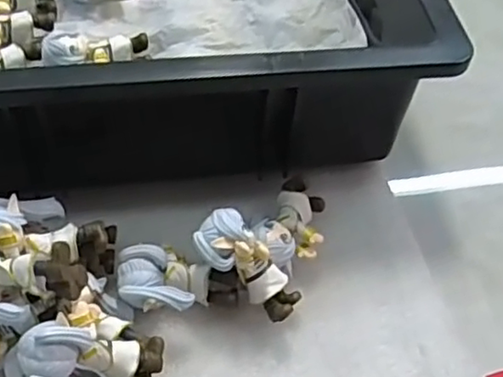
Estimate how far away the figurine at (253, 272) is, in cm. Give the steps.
Edge pixels: (201, 224), (285, 320)
Real span ≈ 6.4 cm
Span in the image = √((285 − 201)² + (320 − 224)²) = 128 px
Focal length ≈ 640 px
Depth = focal length × real span ÷ span in the image = 640 × 6.4 ÷ 128 = 32.0 cm
